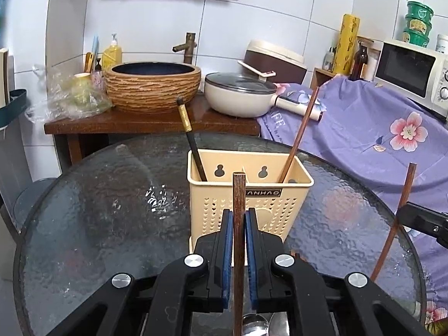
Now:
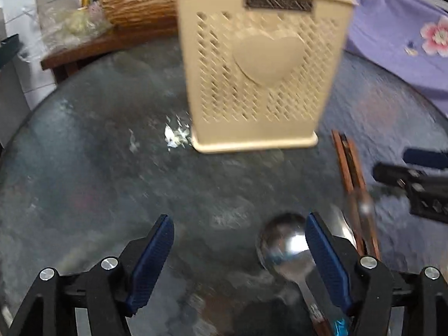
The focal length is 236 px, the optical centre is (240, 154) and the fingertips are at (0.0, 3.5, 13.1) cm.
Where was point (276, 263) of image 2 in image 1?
out of view
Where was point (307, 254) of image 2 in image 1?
out of view
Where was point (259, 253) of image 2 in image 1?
[233, 334]
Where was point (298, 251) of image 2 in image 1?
[258, 335]
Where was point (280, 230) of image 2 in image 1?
[246, 324]
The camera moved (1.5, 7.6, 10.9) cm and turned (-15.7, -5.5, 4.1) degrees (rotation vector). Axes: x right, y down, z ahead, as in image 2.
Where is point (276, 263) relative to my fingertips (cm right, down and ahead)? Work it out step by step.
Match in image 1: out of view, so can't triangulate
Depth ~ 14.1 cm
Right of the camera ~ 2.3 cm
Down from the camera ~ 7.1 cm
From the fingertips = (right, down, depth) - fingertips = (2.3, 7.1, 14.1) - (0.0, 3.5, 13.1) = (2.3, 3.6, 1.0) cm
Is that point where the fingertips would close? no
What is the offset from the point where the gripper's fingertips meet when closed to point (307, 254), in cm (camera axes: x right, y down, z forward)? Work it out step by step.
Match in image 1: out of view, so can't triangulate
Depth ~ 14.2 cm
Right of the camera ~ 4.5 cm
Down from the camera ~ 6.6 cm
From the fingertips = (right, down, depth) - fingertips = (4.5, 6.6, 14.2) - (0.0, 3.5, 13.1) = (4.5, 3.1, 1.1) cm
Is that point where the fingertips would close? no
